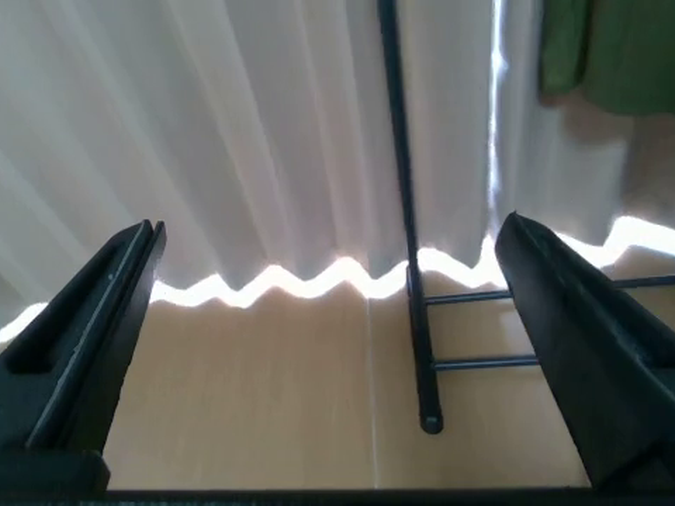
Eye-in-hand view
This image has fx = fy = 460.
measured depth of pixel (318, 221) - 40.9 inches
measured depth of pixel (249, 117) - 32.5 inches
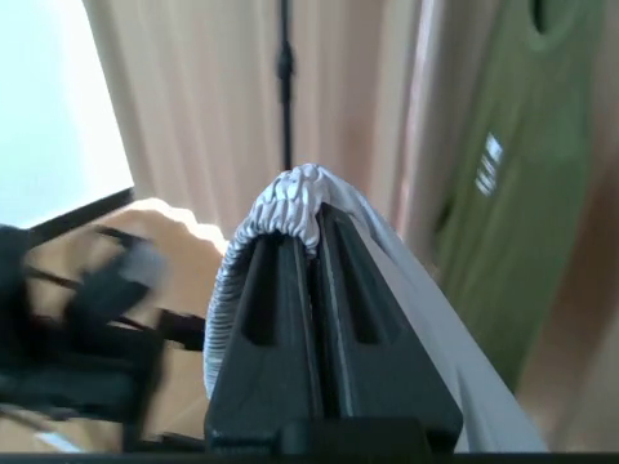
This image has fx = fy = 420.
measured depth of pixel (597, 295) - 28.6 inches
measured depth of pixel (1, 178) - 63.9 inches
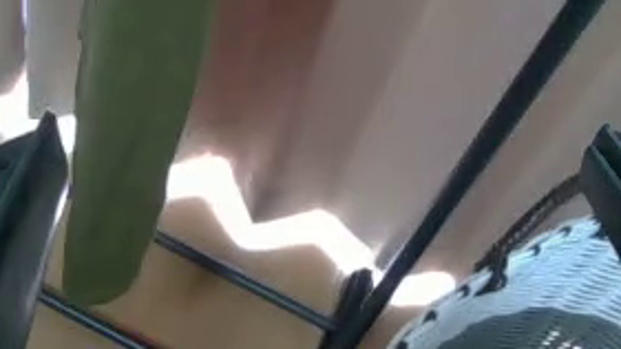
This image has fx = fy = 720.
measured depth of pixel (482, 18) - 32.2 inches
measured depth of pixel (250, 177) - 42.3 inches
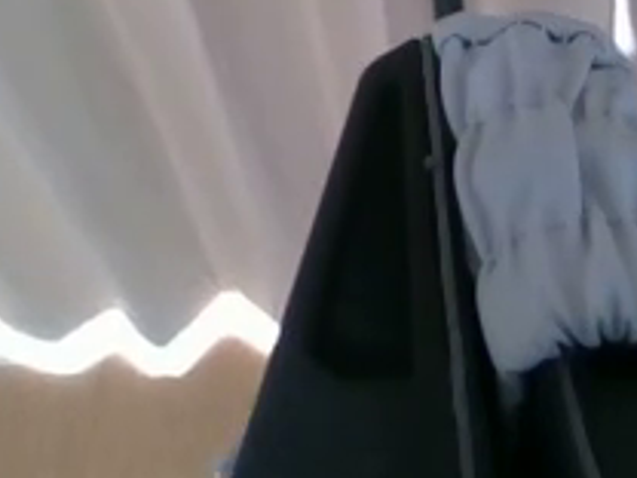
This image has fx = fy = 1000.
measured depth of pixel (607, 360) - 3.4 inches
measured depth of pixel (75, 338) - 56.6 inches
